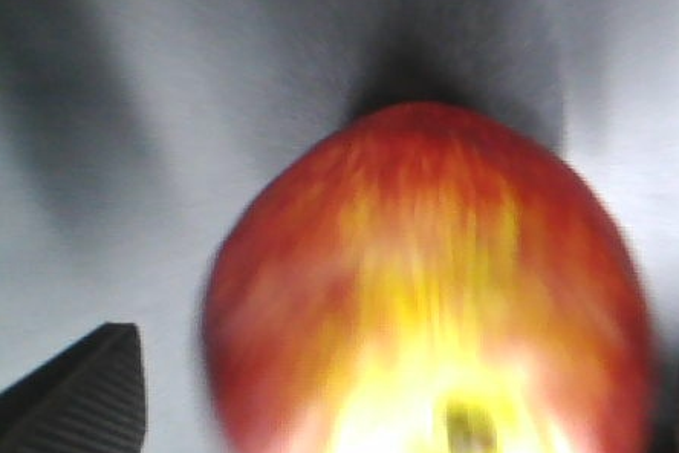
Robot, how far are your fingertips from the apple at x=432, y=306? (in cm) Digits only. 3
